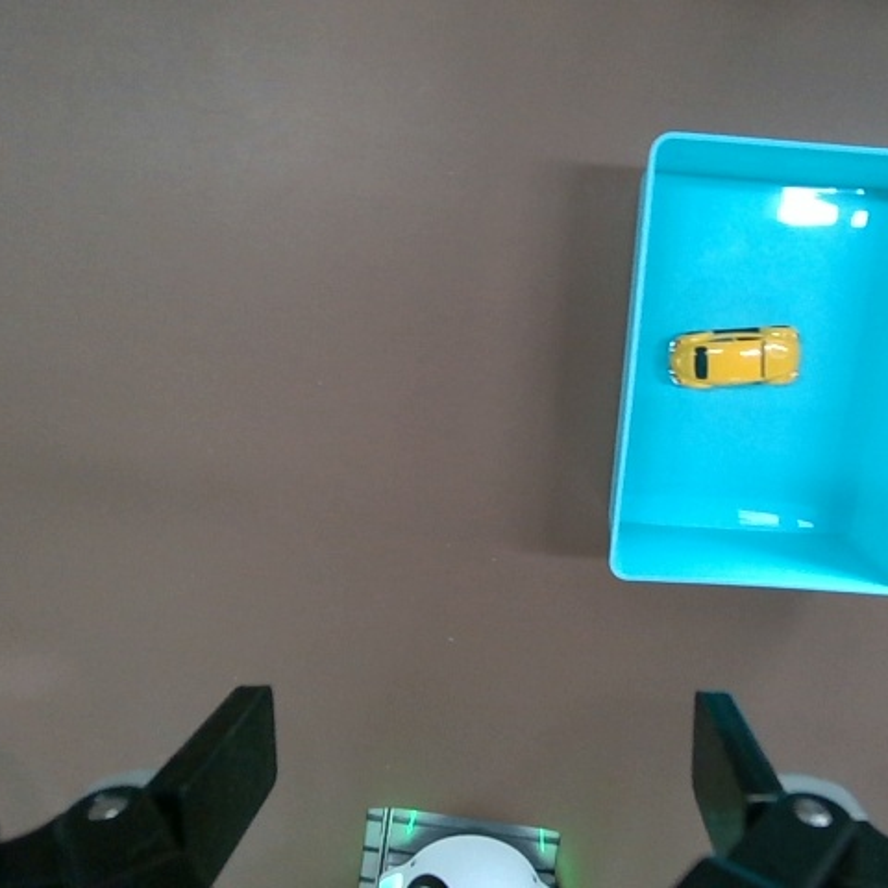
> Taking depth into account, what's the distance between the yellow beetle car at (735, 357) and the turquoise bin at (866, 407) (inches)? Just the number.
5.3
> I'm curious how wide the yellow beetle car at (735, 357) is. Give it in inches. Just the number.
1.8
> how long the yellow beetle car at (735, 357) in real life
Give it in inches. Just the number.
4.1
